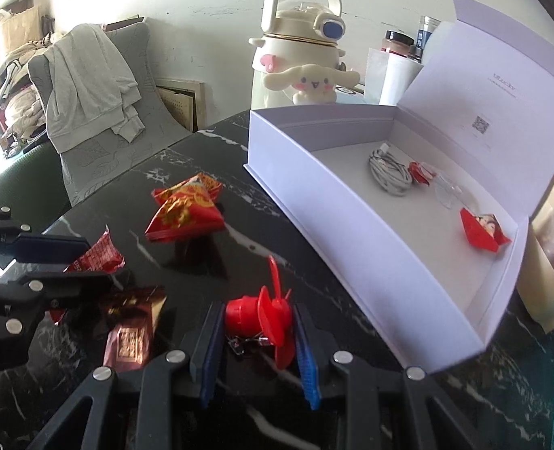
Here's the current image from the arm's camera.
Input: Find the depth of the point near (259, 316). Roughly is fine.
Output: 4 inches
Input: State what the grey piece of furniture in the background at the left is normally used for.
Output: Sitting on
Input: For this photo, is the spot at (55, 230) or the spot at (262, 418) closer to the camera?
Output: The spot at (262, 418)
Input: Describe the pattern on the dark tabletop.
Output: It has pale, marble-like veins running across a black surface.
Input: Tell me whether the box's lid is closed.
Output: No, it's open.
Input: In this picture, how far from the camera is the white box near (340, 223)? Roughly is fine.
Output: 6 inches
